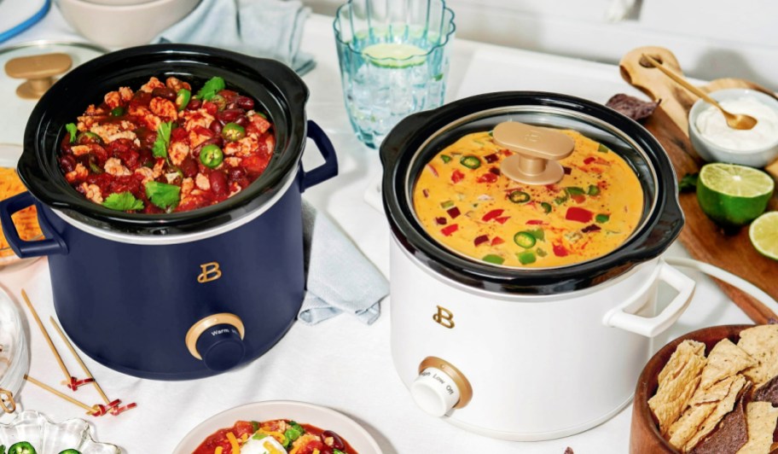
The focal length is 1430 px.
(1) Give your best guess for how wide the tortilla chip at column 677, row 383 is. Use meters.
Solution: 0.045 meters
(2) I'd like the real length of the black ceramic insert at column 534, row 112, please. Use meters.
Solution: 0.218 meters
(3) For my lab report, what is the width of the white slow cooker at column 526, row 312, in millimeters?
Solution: 251 millimeters
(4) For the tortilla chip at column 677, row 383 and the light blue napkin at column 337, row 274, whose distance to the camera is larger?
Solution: the light blue napkin
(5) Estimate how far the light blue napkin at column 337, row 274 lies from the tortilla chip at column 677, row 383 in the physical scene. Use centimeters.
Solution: 33.0 centimeters
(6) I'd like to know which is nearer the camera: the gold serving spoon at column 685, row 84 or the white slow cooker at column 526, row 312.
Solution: the white slow cooker
